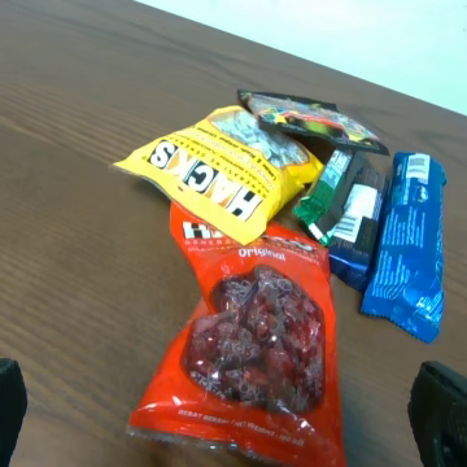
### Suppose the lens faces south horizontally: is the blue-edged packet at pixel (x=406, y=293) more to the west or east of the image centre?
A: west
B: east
A: west

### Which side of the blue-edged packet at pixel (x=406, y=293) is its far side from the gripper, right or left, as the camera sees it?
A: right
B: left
A: right

